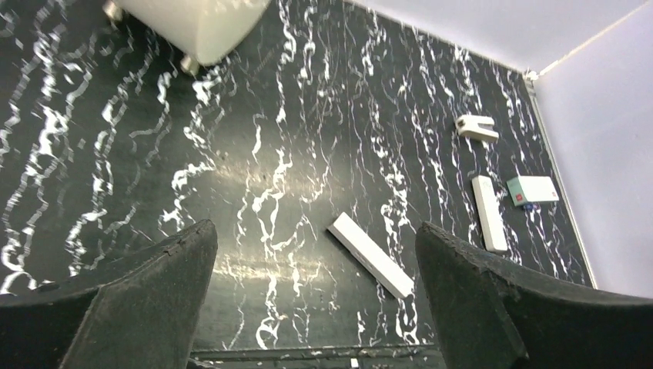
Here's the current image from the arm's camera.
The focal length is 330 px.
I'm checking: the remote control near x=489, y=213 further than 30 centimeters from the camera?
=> Yes
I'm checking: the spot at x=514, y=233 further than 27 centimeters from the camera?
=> Yes
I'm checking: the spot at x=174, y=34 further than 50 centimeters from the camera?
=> No
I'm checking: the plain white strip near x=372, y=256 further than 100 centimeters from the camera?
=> No
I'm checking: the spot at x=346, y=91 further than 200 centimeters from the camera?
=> No
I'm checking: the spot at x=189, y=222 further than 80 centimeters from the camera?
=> No
